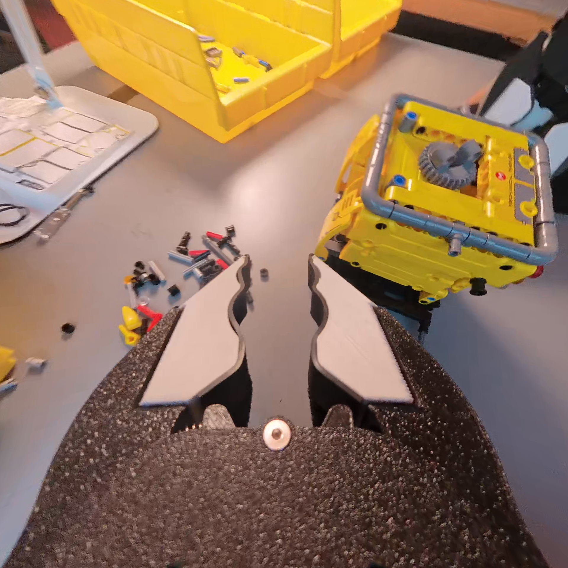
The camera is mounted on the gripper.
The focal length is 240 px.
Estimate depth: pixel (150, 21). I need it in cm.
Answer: Close to 21.1 cm.
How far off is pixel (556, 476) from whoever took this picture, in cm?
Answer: The camera is 15.7 cm from pixel (556, 476).
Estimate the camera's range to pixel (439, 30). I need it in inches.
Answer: It's 18.2 in away.
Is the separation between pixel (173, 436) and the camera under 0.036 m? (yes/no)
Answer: no
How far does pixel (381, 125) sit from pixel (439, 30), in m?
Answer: They're about 0.578 m apart.
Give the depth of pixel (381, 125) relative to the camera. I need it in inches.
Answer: Looks like 5.2 in.
